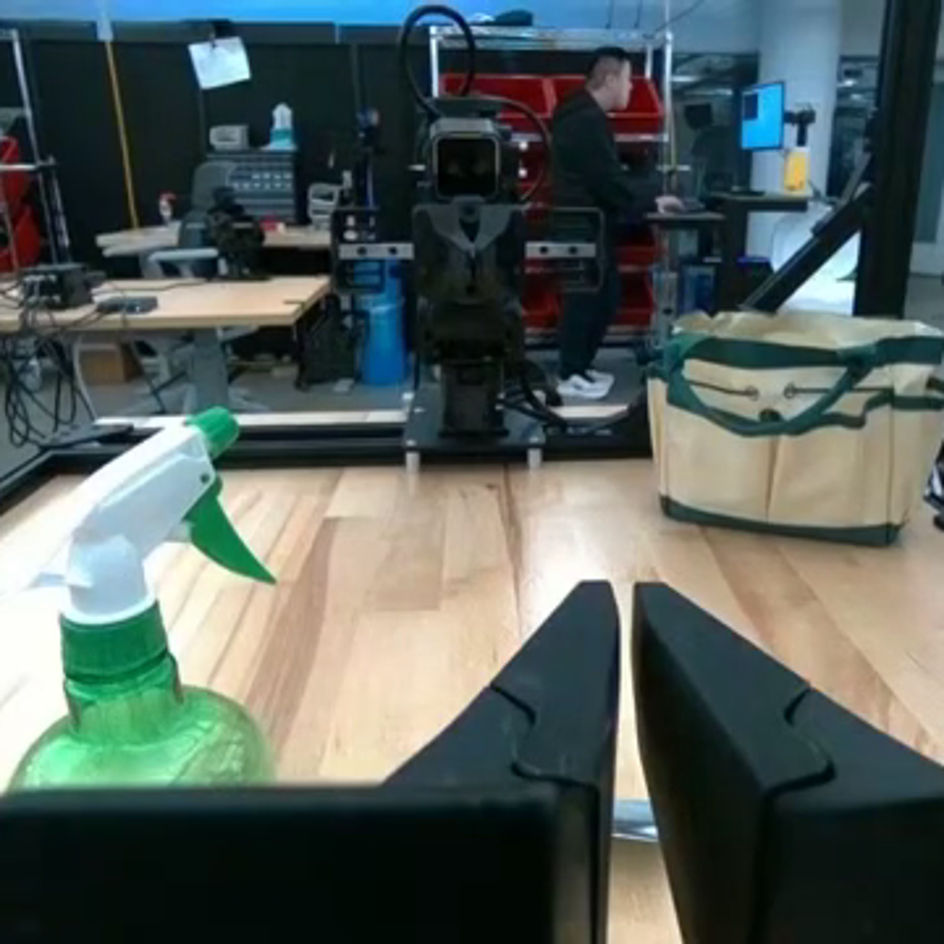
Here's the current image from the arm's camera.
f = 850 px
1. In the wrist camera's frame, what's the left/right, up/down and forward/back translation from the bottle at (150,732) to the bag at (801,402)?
28.7cm to the right, 12.9cm up, 29.0cm forward
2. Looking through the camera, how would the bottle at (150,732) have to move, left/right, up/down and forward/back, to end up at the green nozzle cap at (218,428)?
0.9cm to the right, 9.7cm up, 3.3cm forward
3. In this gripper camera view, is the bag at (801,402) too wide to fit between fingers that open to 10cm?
Yep
